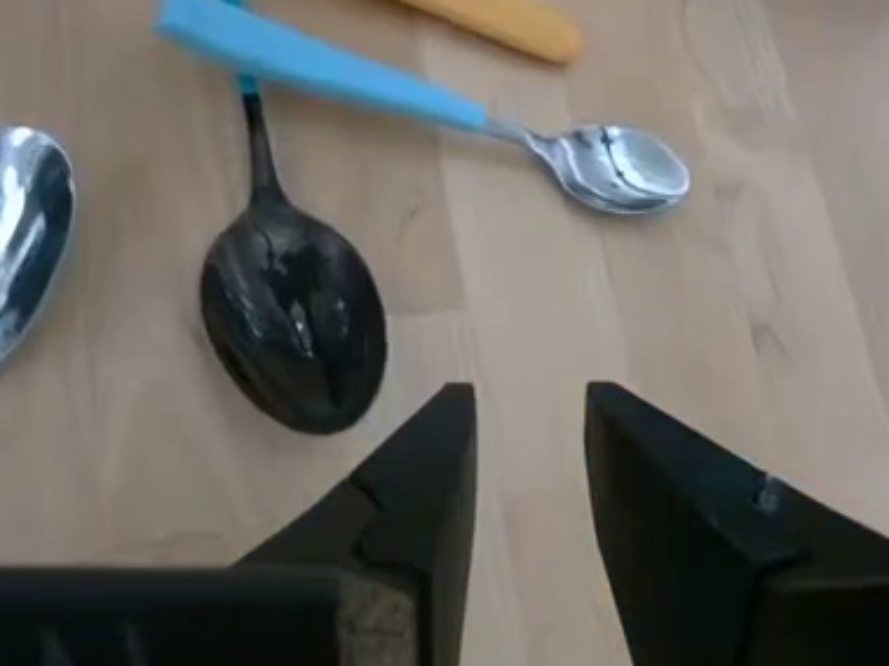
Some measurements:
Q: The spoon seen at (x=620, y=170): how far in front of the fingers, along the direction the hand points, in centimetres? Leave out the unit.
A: 12.6
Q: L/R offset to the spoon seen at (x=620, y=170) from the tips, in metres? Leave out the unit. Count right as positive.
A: +0.038
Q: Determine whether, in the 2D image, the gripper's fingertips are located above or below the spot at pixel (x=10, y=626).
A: above
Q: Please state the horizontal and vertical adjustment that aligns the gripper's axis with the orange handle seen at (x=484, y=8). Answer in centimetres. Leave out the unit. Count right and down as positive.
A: (-0.2, -5.2)
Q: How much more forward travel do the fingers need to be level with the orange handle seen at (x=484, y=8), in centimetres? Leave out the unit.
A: 14.8
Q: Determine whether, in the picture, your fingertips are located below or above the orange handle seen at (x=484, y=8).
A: below
